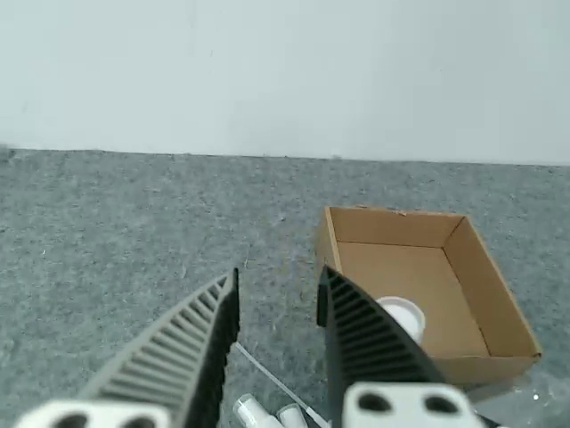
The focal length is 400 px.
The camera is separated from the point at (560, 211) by 63.6 centimeters.
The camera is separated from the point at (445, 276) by 52.4 centimeters.
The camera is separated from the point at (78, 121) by 57.6 centimeters.
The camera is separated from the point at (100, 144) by 61.3 centimeters.
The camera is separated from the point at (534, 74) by 58.3 centimeters.
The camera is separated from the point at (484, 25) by 52.3 centimeters.
